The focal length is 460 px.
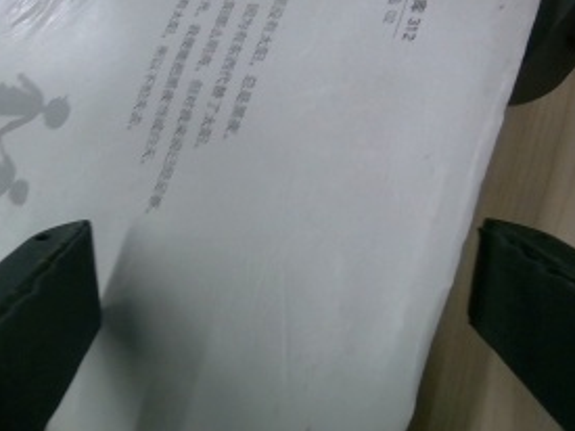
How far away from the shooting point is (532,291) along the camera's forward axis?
76 millimetres

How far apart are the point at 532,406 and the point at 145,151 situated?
114mm

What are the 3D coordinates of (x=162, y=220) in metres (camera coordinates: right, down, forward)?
(-0.030, 0.001, 0.107)

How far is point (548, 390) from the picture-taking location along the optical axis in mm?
72

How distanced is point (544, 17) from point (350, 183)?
0.055 m

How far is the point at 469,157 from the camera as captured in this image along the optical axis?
9.0 centimetres

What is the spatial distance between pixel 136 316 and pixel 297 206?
0.045 meters

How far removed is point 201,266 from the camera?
0.102m

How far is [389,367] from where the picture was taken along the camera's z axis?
0.289ft

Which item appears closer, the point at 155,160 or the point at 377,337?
the point at 377,337

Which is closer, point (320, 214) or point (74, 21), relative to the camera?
point (320, 214)

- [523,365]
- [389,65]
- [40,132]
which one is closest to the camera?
[523,365]

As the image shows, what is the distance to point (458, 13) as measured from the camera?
9.7 centimetres

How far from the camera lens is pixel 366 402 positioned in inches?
3.49

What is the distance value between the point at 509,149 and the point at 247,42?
0.092 m

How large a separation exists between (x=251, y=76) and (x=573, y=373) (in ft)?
0.276

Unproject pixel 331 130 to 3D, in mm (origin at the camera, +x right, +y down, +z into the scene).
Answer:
(9, -18, 100)

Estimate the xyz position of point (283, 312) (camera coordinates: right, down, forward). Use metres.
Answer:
(-0.001, 0.020, 0.095)

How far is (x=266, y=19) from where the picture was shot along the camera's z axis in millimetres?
110

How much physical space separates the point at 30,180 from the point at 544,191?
152 mm

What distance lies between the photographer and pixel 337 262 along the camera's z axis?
0.308 feet

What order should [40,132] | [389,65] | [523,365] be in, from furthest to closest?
[40,132], [389,65], [523,365]

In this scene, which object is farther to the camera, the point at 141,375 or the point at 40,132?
the point at 40,132
